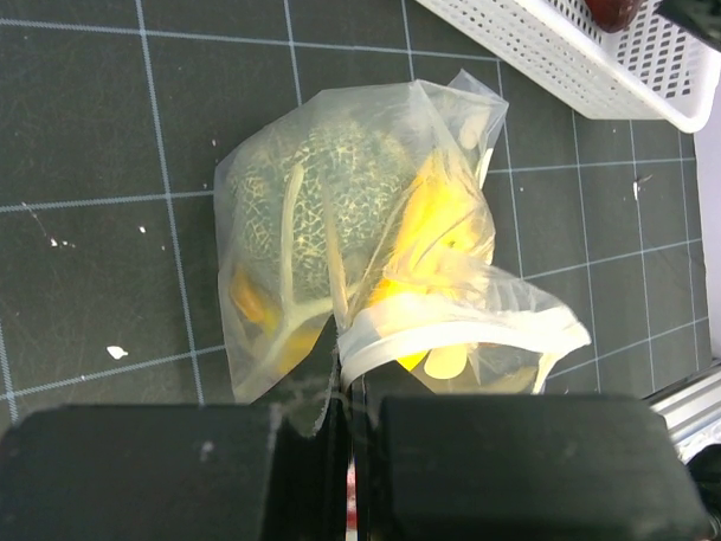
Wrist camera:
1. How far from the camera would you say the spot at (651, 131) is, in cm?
57.2cm.
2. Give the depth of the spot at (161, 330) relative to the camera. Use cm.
30.8cm.
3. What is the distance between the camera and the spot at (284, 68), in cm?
34.9cm.
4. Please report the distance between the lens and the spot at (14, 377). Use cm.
27.0cm.
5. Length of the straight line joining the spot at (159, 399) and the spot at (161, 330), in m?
0.046m.
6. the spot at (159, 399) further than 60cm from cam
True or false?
False.
